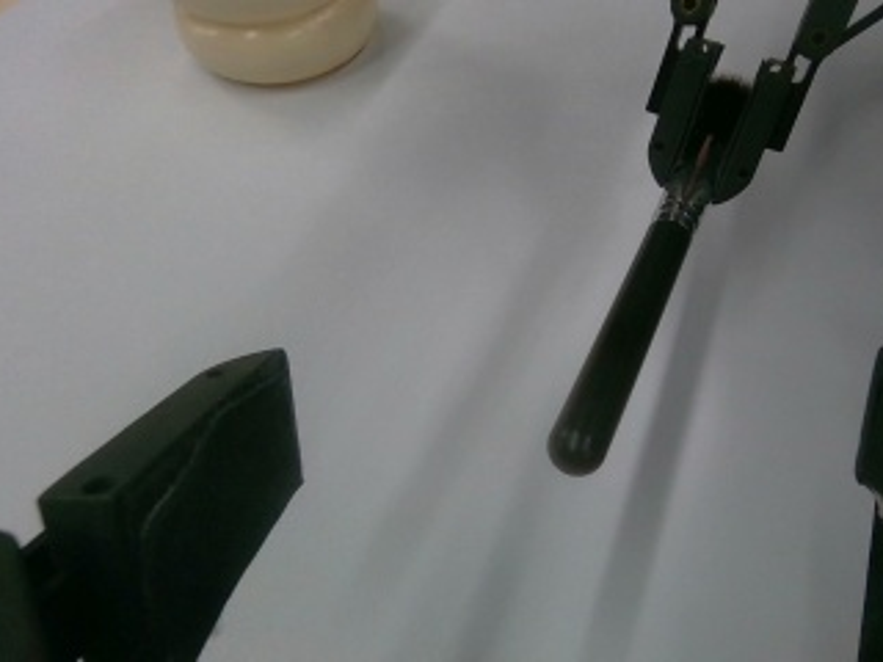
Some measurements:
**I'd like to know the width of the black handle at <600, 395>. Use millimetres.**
11 mm

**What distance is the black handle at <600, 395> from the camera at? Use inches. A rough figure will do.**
5 in

